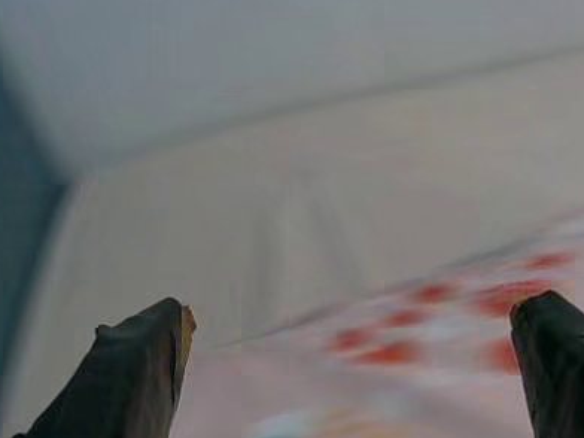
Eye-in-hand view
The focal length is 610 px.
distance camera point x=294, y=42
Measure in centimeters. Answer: 87.4 cm
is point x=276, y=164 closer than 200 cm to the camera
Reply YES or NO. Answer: YES
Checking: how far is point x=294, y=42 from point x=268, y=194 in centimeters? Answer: 23.7 cm
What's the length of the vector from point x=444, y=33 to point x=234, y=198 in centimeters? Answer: 39.9 cm
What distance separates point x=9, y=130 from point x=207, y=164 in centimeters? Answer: 26.6 cm
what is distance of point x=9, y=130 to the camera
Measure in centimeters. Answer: 81.1 cm
